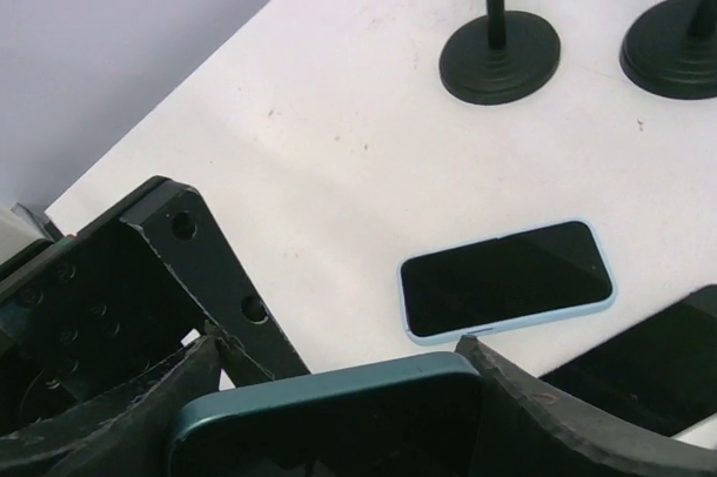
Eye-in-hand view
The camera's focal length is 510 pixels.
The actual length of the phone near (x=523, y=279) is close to 15.1 centimeters.
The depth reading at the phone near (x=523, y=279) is 38.1 centimeters.
